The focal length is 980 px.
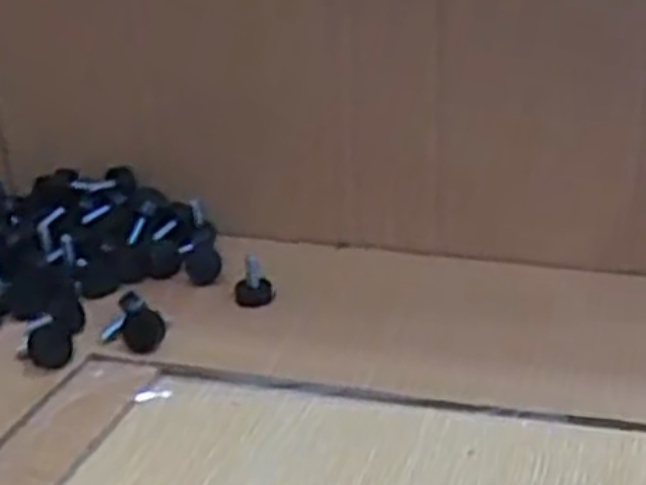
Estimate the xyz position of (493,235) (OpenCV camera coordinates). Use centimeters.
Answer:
(13.6, -0.6, 76.8)

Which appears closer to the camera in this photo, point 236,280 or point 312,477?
point 312,477

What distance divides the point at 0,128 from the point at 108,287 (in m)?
0.181

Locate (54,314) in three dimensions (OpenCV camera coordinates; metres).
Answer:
(-0.173, 0.047, 0.658)

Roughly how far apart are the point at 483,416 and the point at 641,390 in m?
0.092

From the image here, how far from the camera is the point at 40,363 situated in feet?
2.018

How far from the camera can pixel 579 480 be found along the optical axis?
1.648 ft

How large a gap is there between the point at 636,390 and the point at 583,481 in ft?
0.247

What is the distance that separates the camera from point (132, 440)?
55.9 cm

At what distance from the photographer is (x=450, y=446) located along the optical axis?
21.16 inches

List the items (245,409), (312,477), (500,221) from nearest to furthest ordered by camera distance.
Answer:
(312,477) → (245,409) → (500,221)

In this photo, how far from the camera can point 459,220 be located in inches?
29.72

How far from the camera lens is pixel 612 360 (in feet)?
1.879

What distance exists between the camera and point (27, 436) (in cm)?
56.7

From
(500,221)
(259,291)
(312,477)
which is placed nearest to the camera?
(312,477)

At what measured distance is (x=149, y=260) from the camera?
0.716 m

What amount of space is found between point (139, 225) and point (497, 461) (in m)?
0.323

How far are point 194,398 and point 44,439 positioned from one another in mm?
86

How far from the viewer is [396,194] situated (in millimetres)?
737

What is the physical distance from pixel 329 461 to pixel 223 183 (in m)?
0.301

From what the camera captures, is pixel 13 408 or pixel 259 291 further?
pixel 259 291

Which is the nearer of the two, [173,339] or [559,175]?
[173,339]

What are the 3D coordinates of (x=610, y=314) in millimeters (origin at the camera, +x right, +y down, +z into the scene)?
(187, 47, 621)
